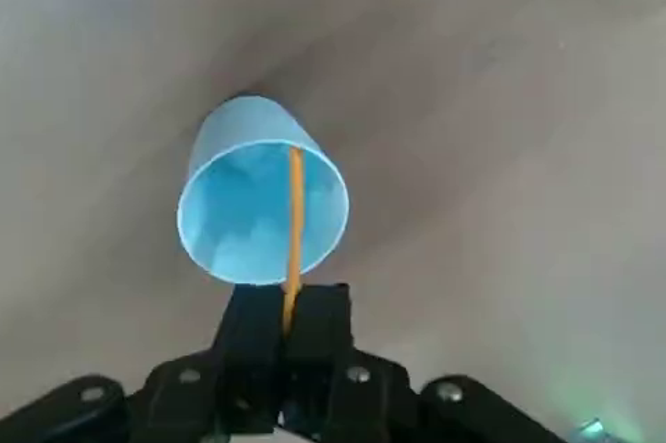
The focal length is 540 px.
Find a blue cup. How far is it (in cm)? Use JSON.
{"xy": [234, 207], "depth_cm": 29.6}
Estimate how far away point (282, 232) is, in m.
0.283
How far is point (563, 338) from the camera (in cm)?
45.3
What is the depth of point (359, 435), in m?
0.083
